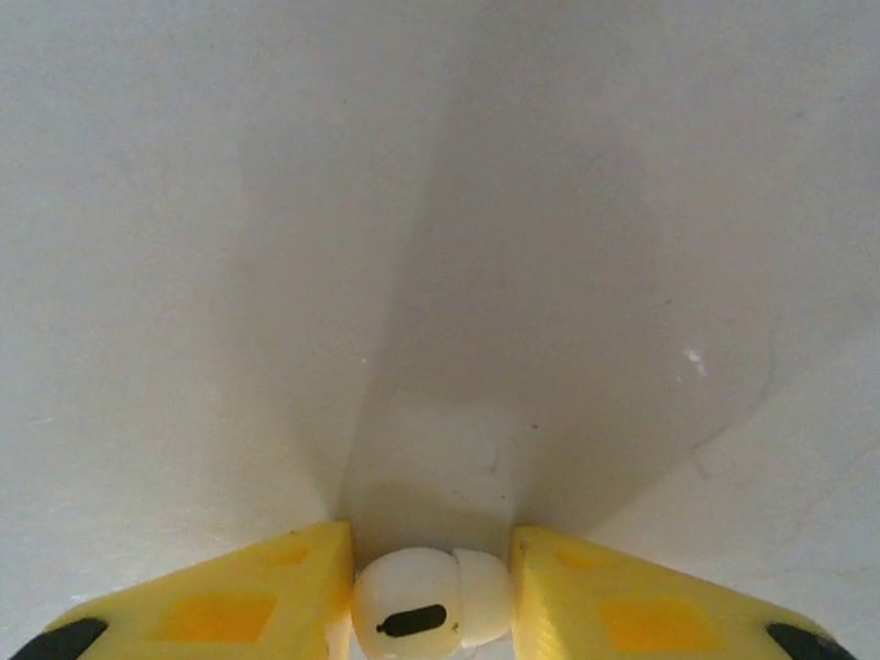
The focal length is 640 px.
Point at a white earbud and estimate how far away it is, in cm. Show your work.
Location: (424, 602)
Edges: (379, 559), (472, 645)
Size in the image = sqrt((472 - 379)**2 + (645 - 559)**2) = 127 px
Physical size ~ 1.7 cm
Distance = focal length * physical size / size in the image = 640 * 1.7 / 127 = 8.6 cm
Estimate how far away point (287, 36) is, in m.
0.06
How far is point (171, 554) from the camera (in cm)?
9.4
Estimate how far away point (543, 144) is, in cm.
6.2
